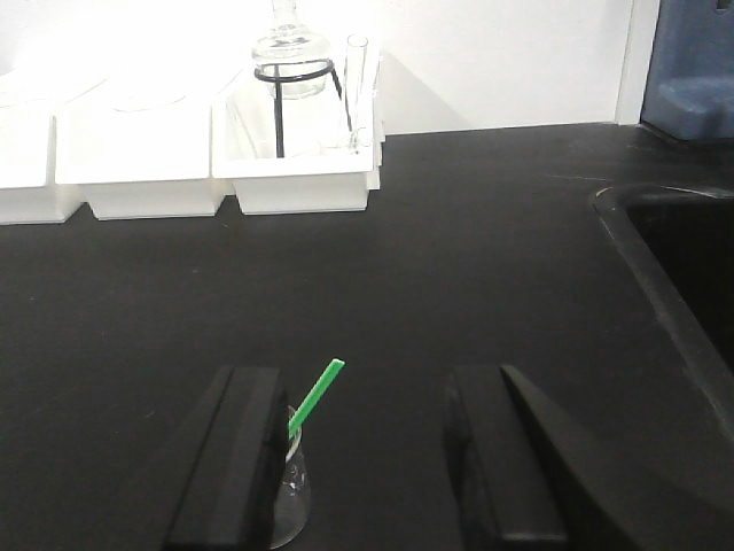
Which object lies further away from the lens, the recessed black basin @ (671,288) or the green spoon @ (315,396)?
The recessed black basin.
How much distance separates the camera from point (43,462)? A rough figure will do.
0.34 m.
Measure how much further back point (85,266) is relative to point (279,468). A rough figure will do.
0.43 m.
Tell me the distance between the recessed black basin @ (671,288) and the green spoon @ (315,396). A rough figure will do.
0.31 m.
